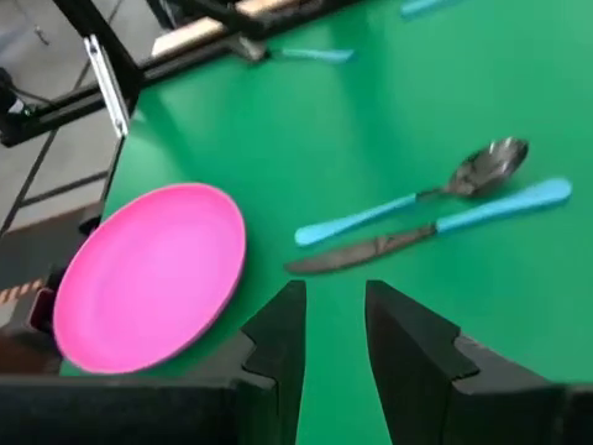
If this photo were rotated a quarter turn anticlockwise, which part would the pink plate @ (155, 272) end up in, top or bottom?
bottom
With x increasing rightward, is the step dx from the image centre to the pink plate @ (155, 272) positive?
no
